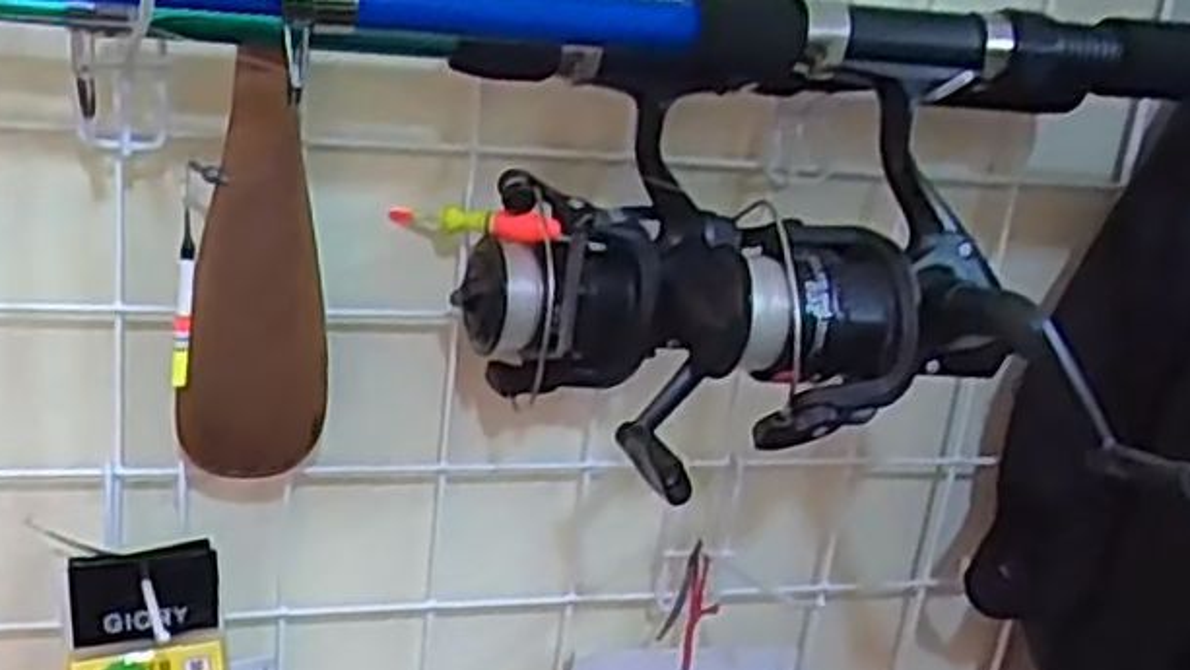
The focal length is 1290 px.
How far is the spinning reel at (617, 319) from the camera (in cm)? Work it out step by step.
Edge pixels: (673, 88), (648, 484)
Real size ≈ 12.9 cm
Size in pixels = √((673 - 648)² + (484 - 88)²) = 397 px
Distance = focal length × real size / size in pixels = 1290 × 12.9 / 397 = 41.9 cm
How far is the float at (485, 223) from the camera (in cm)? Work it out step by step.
Edge pixels: (389, 220), (562, 227)
Real size ≈ 6.0 cm
Size in pixels = √((562 - 389)² + (227 - 220)²) = 173 px
Distance = focal length × real size / size in pixels = 1290 × 6.0 / 173 = 44.7 cm
